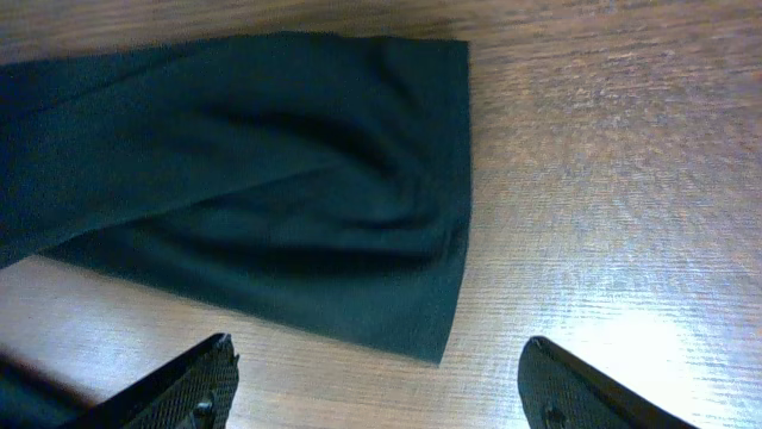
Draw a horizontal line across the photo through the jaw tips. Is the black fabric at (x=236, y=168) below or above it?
above

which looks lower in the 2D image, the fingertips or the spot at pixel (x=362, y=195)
the fingertips

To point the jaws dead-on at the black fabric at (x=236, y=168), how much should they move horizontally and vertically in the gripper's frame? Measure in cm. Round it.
left by 6 / up by 2

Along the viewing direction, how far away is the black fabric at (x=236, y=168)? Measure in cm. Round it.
16

